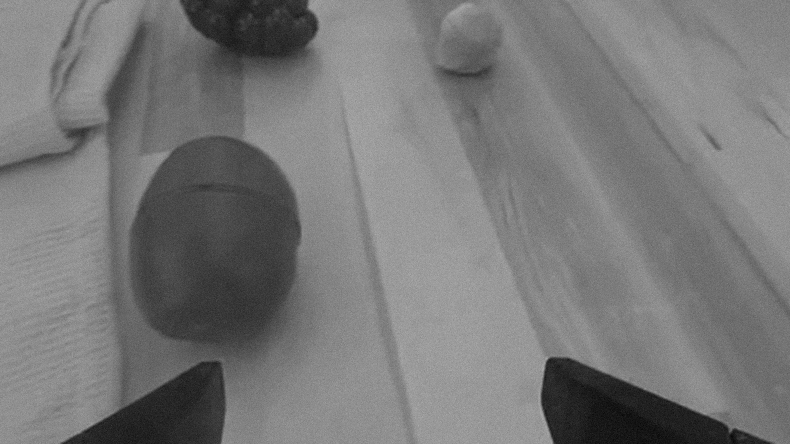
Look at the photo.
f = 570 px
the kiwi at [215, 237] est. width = 5 cm
